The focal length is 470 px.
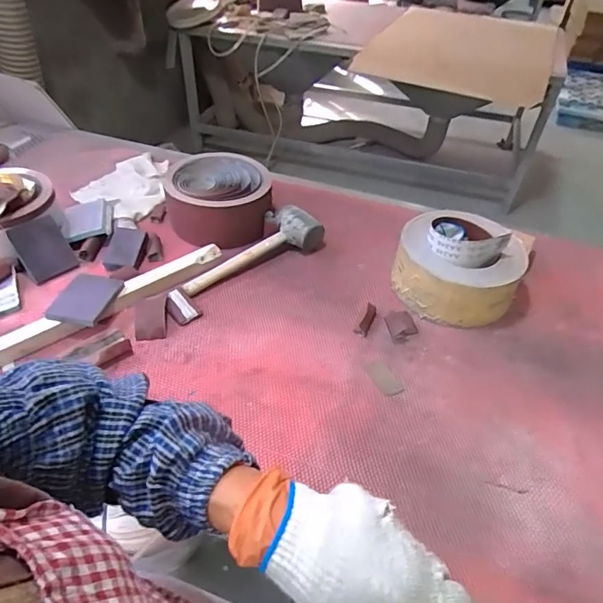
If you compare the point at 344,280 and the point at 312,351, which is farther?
the point at 344,280

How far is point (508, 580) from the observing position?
618 mm

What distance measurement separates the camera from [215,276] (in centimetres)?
103.0

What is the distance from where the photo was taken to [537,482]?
0.714 meters

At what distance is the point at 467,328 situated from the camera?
0.951 m

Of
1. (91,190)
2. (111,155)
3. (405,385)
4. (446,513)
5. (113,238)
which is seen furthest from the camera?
(111,155)

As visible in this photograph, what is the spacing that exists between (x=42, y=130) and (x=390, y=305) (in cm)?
121.2

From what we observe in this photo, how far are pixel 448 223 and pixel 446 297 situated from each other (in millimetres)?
183

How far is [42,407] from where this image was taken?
1.062 ft

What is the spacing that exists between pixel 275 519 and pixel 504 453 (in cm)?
57.1

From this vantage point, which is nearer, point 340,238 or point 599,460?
point 599,460

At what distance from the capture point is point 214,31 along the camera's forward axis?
98.44 inches

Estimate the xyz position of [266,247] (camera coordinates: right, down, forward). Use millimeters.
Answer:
(-79, -124, 1068)

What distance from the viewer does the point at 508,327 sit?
95.9 cm

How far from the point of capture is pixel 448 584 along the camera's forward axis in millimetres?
308

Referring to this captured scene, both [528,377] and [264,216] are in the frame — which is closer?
[528,377]

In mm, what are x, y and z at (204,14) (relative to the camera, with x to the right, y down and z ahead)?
(-495, -1468, 2402)

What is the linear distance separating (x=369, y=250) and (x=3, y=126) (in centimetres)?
121.6

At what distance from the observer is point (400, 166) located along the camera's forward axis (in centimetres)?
282.2

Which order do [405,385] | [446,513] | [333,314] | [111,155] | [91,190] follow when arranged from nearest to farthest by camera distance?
[446,513] → [405,385] → [333,314] → [91,190] → [111,155]

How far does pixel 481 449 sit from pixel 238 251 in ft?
2.181

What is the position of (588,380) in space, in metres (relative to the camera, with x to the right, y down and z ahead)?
(0.532, 0.146, 0.869)

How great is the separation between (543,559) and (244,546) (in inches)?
21.23
